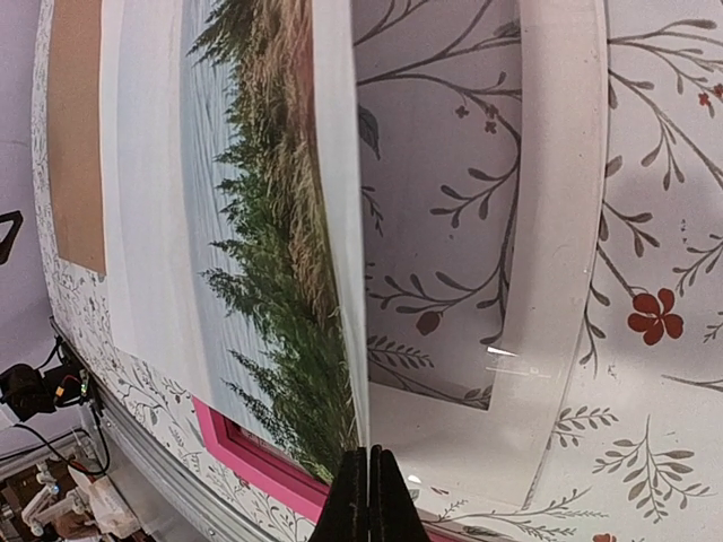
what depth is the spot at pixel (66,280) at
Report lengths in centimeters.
45.0cm.

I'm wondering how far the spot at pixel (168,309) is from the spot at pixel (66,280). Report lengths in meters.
0.403m.

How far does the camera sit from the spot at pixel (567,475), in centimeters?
11.9cm.

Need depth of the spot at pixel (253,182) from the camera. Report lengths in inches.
5.5in.

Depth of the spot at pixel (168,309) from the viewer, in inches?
8.2in.

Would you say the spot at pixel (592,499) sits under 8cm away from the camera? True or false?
False.

